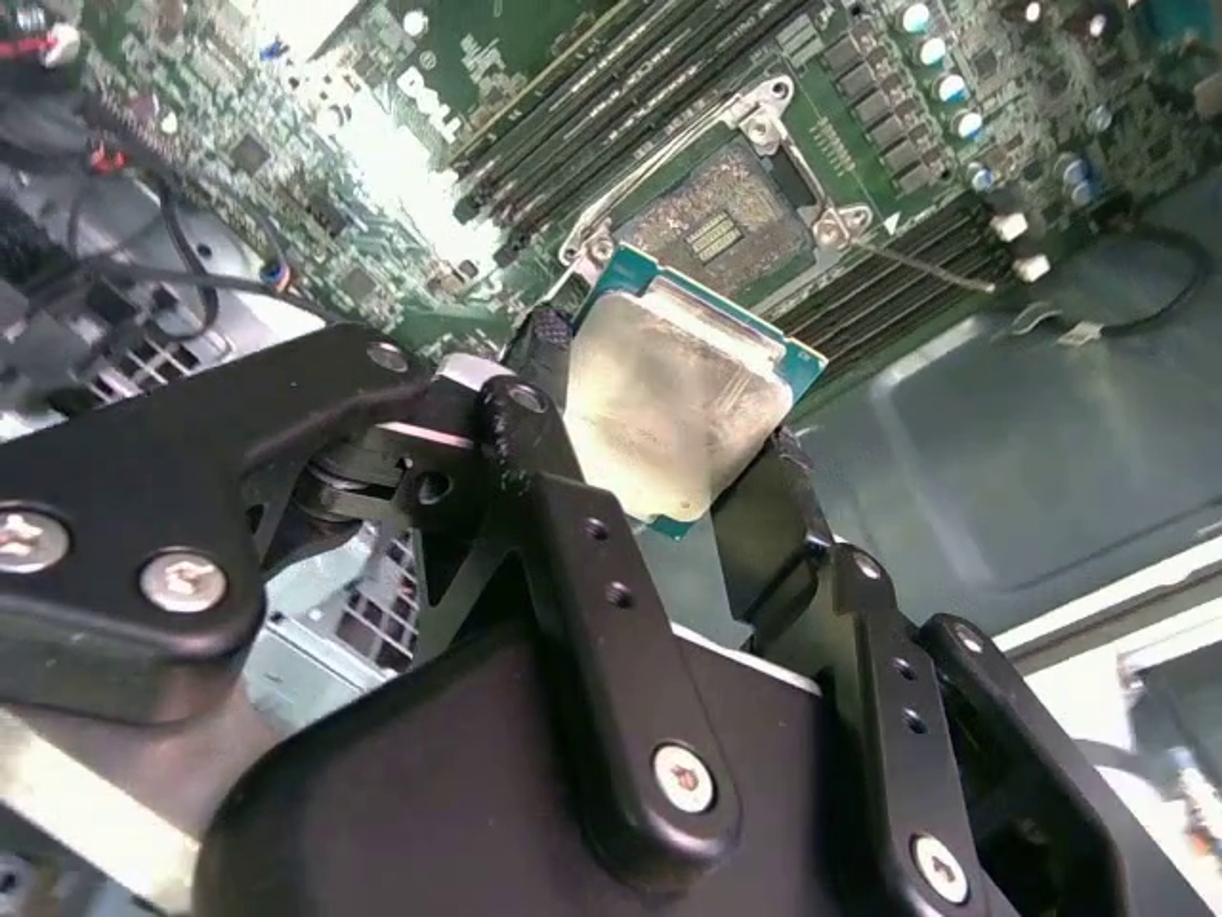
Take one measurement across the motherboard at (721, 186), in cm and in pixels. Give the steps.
True size ≈ 36.3 cm
Edges: (191, 186), (1179, 186)
Size in pixels = 1179 - 191 = 988 px
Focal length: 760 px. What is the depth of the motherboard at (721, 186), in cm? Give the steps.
Depth = focal length · true size / size in pixels = 760 · 36.3 / 988 = 27.9 cm
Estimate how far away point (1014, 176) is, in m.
0.27
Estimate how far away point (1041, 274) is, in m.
0.27
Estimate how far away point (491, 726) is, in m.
0.07
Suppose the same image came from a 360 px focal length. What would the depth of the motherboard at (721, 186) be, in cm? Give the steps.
Depth = focal length · true size / size in pixels = 360 · 36.3 / 988 = 13.2 cm
